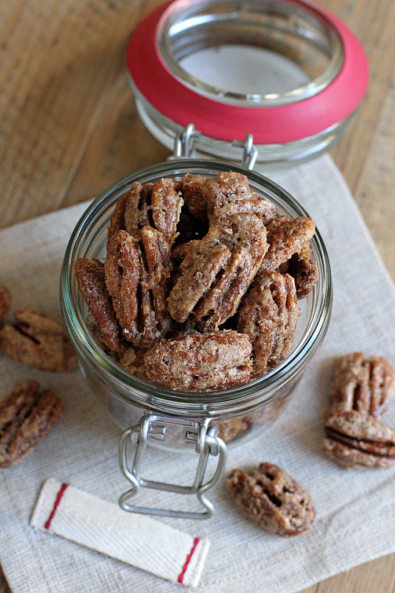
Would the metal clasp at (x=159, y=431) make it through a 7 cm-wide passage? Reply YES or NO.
YES
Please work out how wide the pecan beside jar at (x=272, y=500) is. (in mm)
approximately 23 mm
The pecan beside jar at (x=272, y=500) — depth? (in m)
approximately 0.348 m
